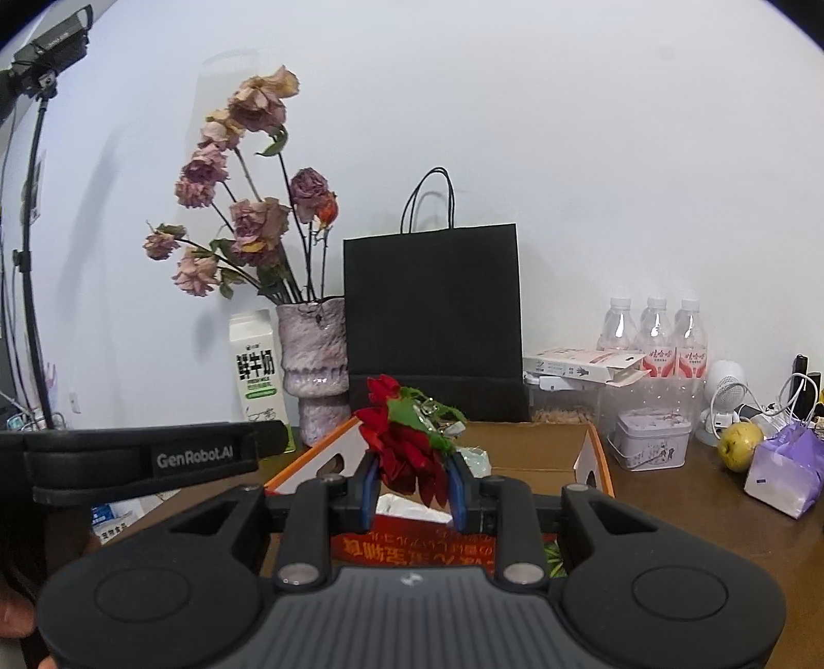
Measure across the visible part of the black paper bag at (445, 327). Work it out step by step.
Actual size: about 24.7 cm
Opposite edges: (347, 334), (520, 322)
Size in the image = sqrt((520 - 347)^2 + (334 - 322)^2) = 173 px
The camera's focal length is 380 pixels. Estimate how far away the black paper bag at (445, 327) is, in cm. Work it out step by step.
Distance = focal length * actual size / size in the image = 380 * 24.7 / 173 = 54.3 cm
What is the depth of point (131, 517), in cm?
109.0
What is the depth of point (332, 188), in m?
0.623
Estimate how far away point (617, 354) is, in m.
0.467
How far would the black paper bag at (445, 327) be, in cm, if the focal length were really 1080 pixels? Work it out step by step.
Distance = focal length * actual size / size in the image = 1080 * 24.7 / 173 = 154.2 cm
